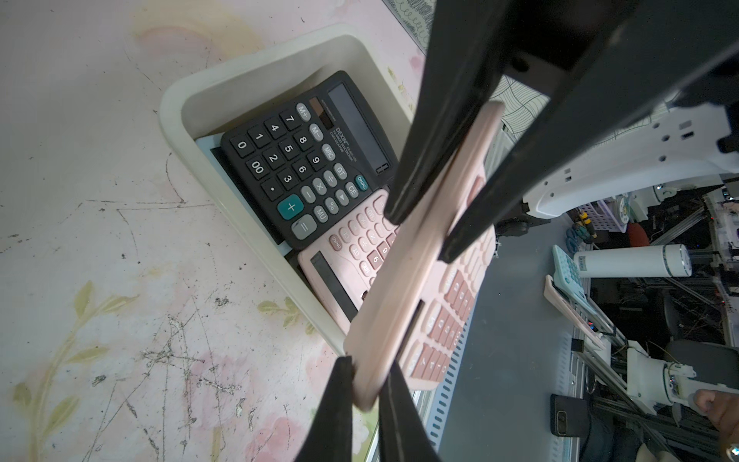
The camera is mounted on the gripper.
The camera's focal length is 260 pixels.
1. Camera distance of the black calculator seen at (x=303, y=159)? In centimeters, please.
roughly 25.2 centimeters
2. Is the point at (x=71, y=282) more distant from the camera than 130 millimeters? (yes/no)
yes
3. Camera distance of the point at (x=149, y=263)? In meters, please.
roughly 0.266 meters
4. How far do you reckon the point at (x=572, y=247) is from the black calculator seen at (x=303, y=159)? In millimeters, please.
roughly 853 millimeters
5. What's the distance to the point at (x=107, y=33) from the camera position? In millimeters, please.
roughly 277 millimeters
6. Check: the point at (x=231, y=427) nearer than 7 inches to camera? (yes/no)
no
